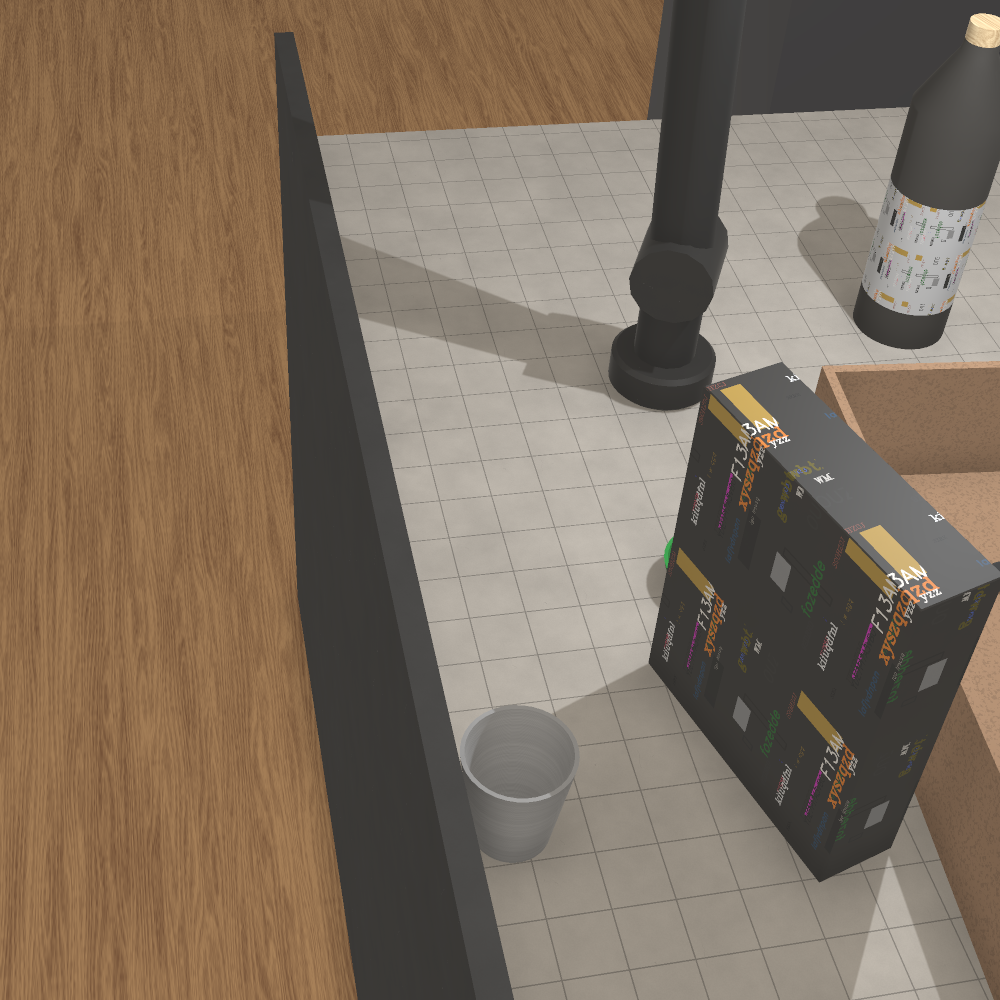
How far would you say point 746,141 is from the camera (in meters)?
1.72

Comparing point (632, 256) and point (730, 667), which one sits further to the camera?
point (632, 256)

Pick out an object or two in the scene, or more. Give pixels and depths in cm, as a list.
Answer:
- cup (517, 769): 102.9 cm

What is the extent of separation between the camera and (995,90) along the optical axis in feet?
4.22

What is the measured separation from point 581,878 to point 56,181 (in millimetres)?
2284

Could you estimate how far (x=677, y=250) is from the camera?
1.25m

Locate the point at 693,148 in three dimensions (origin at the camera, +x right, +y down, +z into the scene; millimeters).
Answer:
(153, -277, 1199)

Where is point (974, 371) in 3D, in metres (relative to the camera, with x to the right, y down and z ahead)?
(0.387, -0.105, 1.240)

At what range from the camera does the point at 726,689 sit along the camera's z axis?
1048 mm

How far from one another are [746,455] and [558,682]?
0.887ft

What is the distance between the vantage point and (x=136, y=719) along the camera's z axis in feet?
6.57

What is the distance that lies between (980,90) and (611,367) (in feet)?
1.28

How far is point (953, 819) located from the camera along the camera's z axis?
3.311 ft

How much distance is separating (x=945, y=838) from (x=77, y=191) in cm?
232.3

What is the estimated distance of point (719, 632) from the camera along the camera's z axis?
1033mm

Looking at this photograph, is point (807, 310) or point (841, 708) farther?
point (807, 310)

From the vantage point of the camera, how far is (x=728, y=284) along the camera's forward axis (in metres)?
1.51

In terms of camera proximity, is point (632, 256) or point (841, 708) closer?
point (841, 708)
